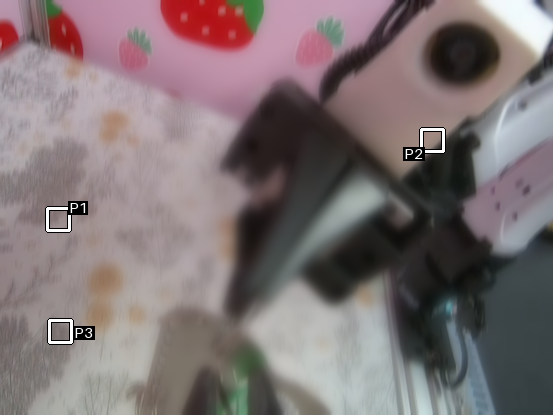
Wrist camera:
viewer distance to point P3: 32.9 cm
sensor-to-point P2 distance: 15.8 cm
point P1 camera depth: 39.6 cm
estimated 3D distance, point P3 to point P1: 13.5 cm
